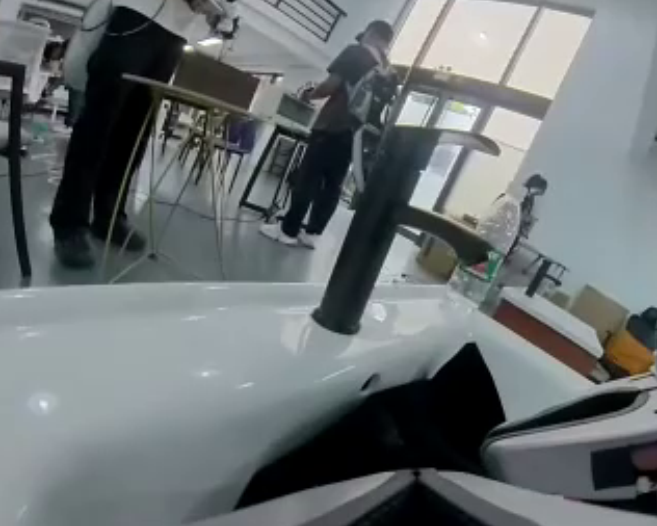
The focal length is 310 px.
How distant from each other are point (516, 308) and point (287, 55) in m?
6.077

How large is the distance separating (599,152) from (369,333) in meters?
3.914

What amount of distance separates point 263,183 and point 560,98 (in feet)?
11.228

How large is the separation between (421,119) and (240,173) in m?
2.943

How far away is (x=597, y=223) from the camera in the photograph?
2.607m

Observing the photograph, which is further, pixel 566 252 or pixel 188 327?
pixel 566 252

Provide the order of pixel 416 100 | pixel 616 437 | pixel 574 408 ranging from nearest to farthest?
pixel 616 437 → pixel 574 408 → pixel 416 100

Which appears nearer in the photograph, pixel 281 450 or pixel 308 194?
pixel 281 450

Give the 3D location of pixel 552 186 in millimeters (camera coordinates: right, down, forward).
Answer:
(2420, -966, 2951)

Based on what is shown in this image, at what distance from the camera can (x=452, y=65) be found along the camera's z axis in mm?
4157

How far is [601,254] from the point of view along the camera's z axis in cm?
255.9

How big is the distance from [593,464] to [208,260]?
5.148 ft

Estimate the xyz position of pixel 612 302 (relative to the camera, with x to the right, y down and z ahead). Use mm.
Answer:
(2944, 312, 2435)

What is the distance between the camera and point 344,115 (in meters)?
1.889

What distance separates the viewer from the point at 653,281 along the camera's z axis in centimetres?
217.5

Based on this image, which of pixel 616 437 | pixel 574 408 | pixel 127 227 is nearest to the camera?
pixel 616 437

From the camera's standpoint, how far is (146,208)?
1.821 meters

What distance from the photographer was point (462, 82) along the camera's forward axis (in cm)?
403.1

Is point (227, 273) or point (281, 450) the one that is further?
point (227, 273)

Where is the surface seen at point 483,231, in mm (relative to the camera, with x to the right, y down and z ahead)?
(242, -56, 462)

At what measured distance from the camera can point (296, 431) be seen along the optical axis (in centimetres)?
19.9

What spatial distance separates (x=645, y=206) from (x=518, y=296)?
298.4 centimetres

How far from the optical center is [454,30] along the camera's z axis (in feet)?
13.607
